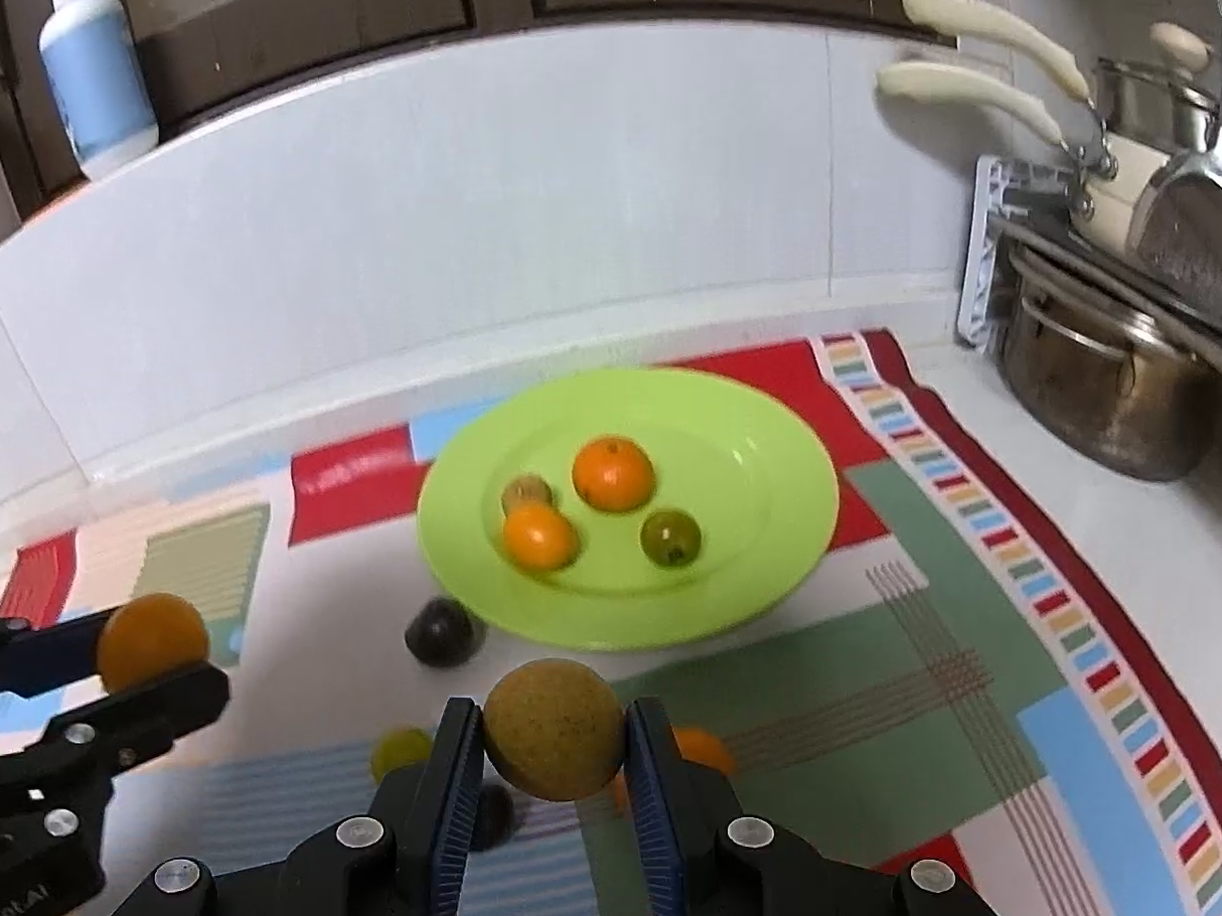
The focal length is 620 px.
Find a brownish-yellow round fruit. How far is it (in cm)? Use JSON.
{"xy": [555, 733], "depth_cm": 10.4}
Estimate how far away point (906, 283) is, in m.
0.391
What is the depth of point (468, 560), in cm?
29.4
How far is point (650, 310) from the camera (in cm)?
38.5
